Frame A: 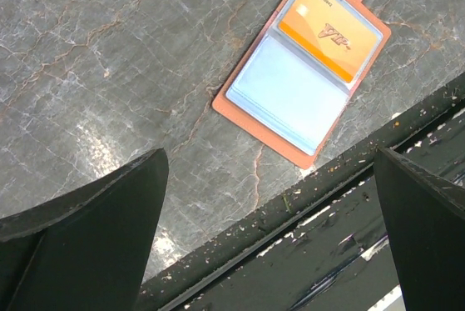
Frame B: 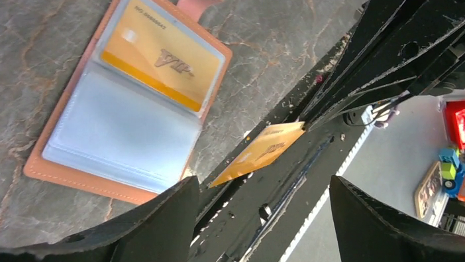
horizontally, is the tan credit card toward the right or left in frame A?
right

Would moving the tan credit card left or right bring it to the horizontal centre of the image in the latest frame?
right

